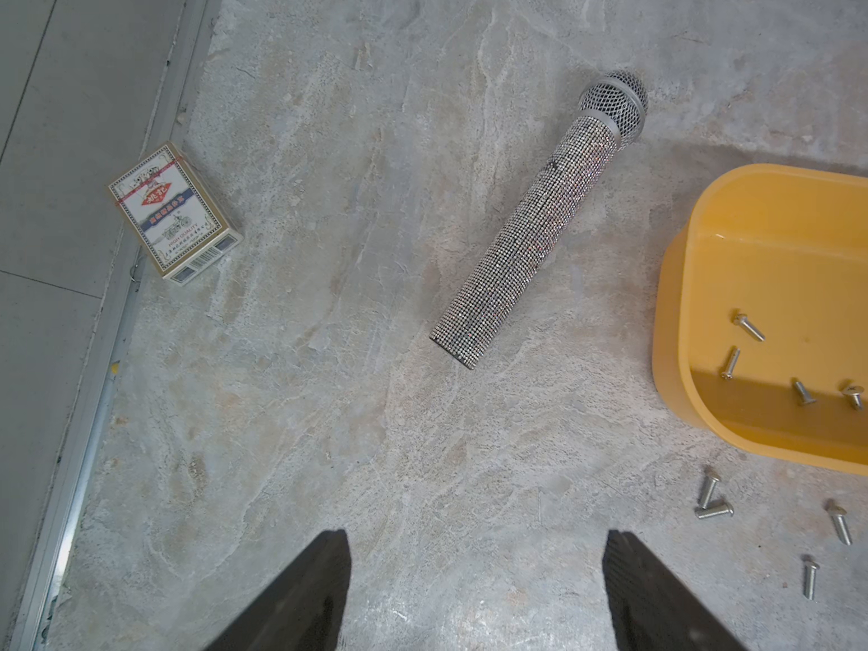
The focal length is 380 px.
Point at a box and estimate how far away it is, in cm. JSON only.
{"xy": [162, 198], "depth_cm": 28.1}
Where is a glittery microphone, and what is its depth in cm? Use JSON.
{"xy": [607, 126], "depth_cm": 26.0}
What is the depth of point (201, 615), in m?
0.254
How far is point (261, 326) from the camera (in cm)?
28.4
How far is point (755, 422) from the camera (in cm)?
26.4
